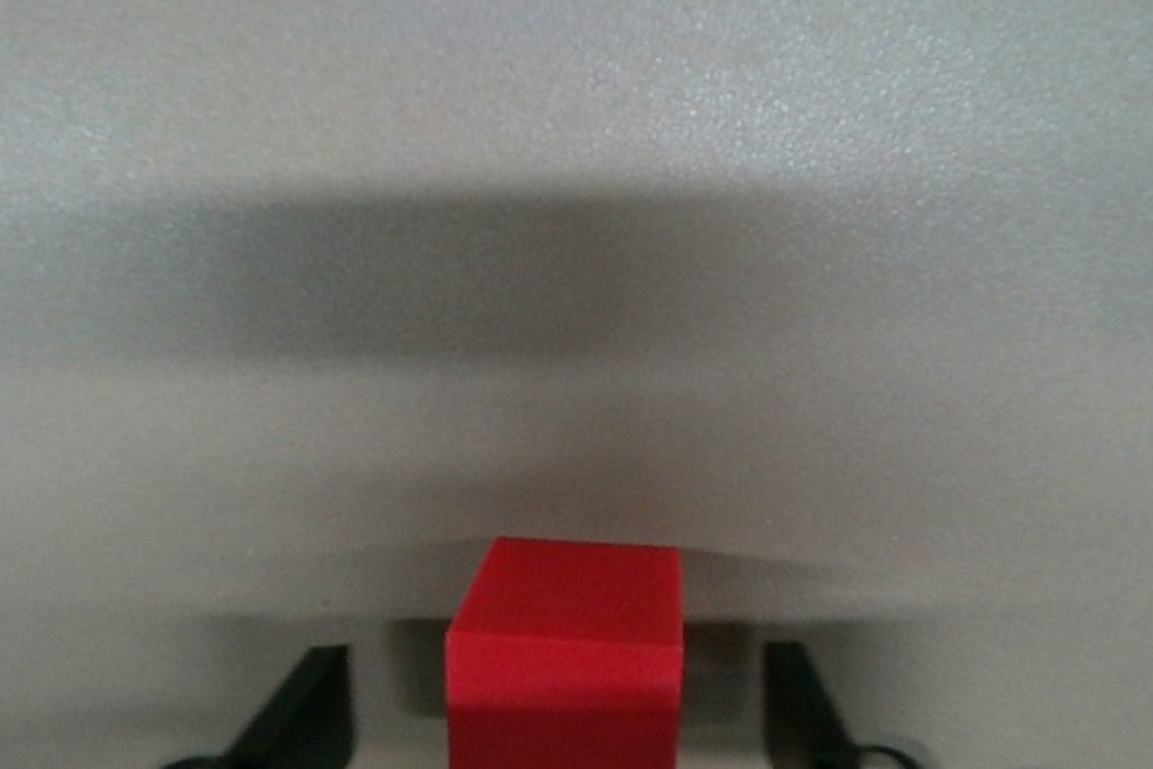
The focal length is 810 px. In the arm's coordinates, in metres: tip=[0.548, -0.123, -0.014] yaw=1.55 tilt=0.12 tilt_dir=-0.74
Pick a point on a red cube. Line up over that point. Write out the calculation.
Red cube: pixel (562, 717)
Where the gripper would land: (557, 667)
Offset right in the image: about 0.007 m
Offset up in the image: about 0.018 m, after correcting for the viewing angle (in raw pixels, the point is below the landing spot)
Image right, in the arm's axes = (cos(yaw), sin(yaw)) = (cos(1.55), sin(1.55)) = (0.021, 1.000)
Image up, in the arm's axes = (-sin(yaw), cos(yaw)) = (-1.000, 0.021)
Move = offset right * image right + offset up * image up = 0.007 * (0.021, 1.000) + 0.018 * (-1.000, 0.021) = (-0.018, 0.007) m
Target = tip + move = (0.548, -0.123) + (-0.018, 0.007) = (0.530, -0.116) m
Length of the move = sqrt((-0.018)^2 + 0.007^2) = 0.019 m
Lined up to begin with (within 0.02 m)? 0.019 < 0.02, so yes
